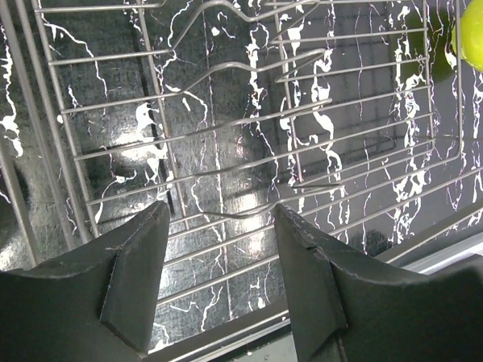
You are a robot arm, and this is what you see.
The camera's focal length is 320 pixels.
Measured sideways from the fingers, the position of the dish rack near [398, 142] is 20.1 cm right.
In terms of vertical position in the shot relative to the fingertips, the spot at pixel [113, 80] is further up.
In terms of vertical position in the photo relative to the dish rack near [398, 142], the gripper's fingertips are further down.
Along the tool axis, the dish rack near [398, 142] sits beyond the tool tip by 18.1 cm.
